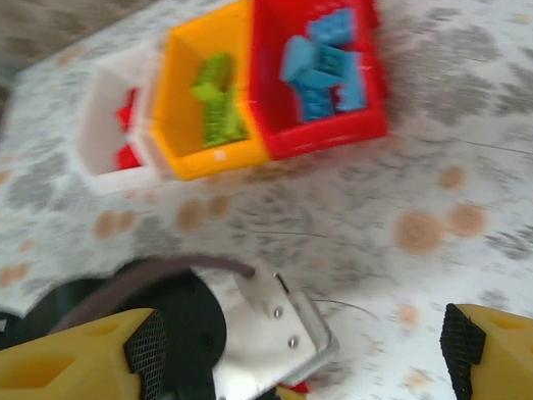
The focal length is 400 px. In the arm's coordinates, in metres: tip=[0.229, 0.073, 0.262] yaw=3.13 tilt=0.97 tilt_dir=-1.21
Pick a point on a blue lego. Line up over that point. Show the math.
Blue lego: at (353, 89)
Spot straight below the gripper: (459, 344)
Offset right in the image ~ -0.051 m
Offset up in the image ~ 0.224 m
Image right, in the arm's axes = (cos(yaw), sin(yaw)) = (cos(3.13), sin(3.13)) = (-1.000, 0.012)
Image up, in the arm's axes = (-sin(yaw), cos(yaw)) = (-0.012, -1.000)
Move = offset right * image right + offset up * image up = -0.051 * (-1.000, 0.012) + 0.224 * (-0.012, -1.000) = (0.048, -0.225) m
Goal = tip + move = (0.229, 0.073) + (0.048, -0.225) = (0.277, -0.152) m
Distance to move = sqrt(0.048**2 + (-0.225)**2) = 0.230 m
Lined up already (within 0.02 m)? 0.230 >= 0.02, so no
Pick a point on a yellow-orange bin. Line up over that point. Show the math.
Yellow-orange bin: at (221, 31)
Spot straight below the gripper: (459, 344)
Offset right in the image ~ -0.195 m
Offset up in the image ~ 0.344 m
Image right, in the arm's axes = (cos(yaw), sin(yaw)) = (cos(3.13), sin(3.13)) = (-1.000, 0.012)
Image up, in the arm's axes = (-sin(yaw), cos(yaw)) = (-0.012, -1.000)
Move = offset right * image right + offset up * image up = -0.195 * (-1.000, 0.012) + 0.344 * (-0.012, -1.000) = (0.191, -0.346) m
Goal = tip + move = (0.229, 0.073) + (0.191, -0.346) = (0.420, -0.273) m
Distance to move = sqrt(0.191**2 + (-0.346)**2) = 0.395 m
Lined up already (within 0.02 m)? 0.395 >= 0.02, so no
